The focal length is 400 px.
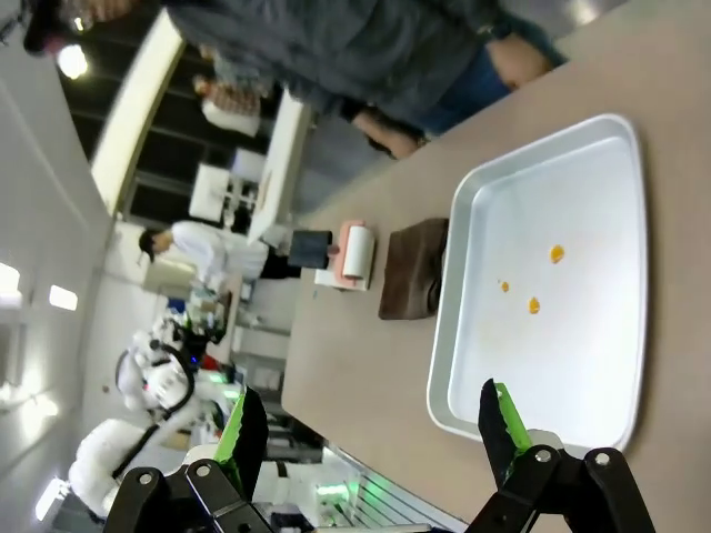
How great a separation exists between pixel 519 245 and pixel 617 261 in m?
0.144

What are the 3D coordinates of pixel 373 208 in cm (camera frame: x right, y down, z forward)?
(4.0, -14.5, 88.8)

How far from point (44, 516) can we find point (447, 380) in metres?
4.717

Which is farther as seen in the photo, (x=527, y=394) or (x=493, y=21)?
(x=493, y=21)

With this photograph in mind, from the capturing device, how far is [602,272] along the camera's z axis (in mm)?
353

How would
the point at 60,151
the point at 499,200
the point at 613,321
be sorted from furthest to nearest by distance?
the point at 60,151
the point at 499,200
the point at 613,321

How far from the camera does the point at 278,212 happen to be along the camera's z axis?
2.001 meters

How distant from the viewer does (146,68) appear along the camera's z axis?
5051 mm

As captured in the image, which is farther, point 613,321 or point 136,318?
point 136,318

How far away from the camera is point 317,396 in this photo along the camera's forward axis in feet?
3.096

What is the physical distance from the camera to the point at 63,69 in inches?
133.34

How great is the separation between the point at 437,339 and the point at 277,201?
5.335ft

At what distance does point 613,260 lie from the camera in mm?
344

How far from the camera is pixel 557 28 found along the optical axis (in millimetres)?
1330

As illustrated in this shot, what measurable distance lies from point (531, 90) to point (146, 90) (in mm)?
6247

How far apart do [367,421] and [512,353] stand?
0.360 m

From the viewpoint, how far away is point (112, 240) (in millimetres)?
5287

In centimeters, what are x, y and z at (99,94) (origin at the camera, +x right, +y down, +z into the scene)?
(-377.0, -263.5, 471.0)

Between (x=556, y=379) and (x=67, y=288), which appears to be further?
(x=67, y=288)

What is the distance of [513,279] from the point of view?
1.538 feet

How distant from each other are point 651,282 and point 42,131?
135.16 inches

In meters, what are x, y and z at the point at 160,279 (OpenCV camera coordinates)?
(-2.924, 0.081, 5.607)

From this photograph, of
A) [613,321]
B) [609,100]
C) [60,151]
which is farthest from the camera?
[60,151]
